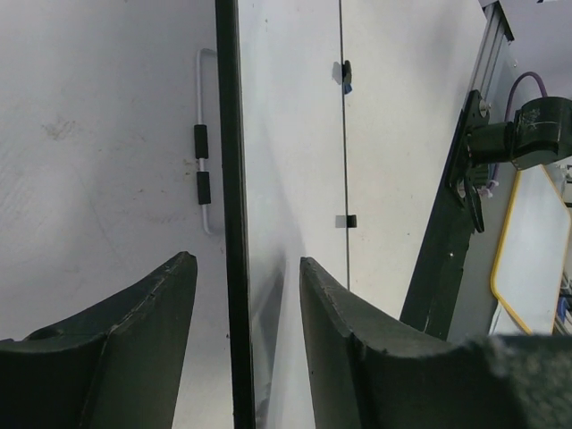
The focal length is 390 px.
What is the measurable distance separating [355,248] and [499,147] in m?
0.31

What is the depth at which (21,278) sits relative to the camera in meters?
0.22

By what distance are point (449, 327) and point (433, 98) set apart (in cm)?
34.3

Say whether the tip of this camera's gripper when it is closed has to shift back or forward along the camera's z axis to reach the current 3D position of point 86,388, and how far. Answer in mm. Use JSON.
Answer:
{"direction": "back", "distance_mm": 93}

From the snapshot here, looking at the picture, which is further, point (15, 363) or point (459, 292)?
point (459, 292)

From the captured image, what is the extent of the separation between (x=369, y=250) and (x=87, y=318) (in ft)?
1.35

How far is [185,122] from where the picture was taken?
301 millimetres

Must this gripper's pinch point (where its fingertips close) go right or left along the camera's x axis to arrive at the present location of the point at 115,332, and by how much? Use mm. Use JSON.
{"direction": "left", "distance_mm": 17}

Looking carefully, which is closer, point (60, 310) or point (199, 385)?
point (60, 310)

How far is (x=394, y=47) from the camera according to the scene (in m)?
0.51

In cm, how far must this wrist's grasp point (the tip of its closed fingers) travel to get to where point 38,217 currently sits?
16.2

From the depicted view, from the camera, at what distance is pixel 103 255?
25.6 cm

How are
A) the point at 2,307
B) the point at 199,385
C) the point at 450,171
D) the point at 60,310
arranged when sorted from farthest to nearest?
the point at 450,171
the point at 199,385
the point at 60,310
the point at 2,307

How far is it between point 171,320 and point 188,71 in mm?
247

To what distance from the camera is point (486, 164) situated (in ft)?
2.26

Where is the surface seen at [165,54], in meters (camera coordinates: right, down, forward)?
(-0.092, -0.122, 0.290)

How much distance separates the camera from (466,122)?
2.100 ft

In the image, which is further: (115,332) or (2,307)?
(2,307)

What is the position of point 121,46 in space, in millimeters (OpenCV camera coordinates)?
(-117, -120, 267)

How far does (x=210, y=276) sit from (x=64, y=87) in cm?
17.3

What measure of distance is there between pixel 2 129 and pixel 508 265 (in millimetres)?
815

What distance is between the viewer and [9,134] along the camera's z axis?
0.22 m

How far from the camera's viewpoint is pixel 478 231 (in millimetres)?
652

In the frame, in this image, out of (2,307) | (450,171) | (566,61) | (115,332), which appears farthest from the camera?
(566,61)

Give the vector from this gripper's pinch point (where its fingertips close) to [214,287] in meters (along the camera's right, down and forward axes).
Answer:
(-0.044, 0.042, 0.170)

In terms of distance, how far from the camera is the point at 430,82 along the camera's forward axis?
572mm

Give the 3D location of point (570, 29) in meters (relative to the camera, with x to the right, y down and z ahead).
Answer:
(0.512, -0.334, 0.732)
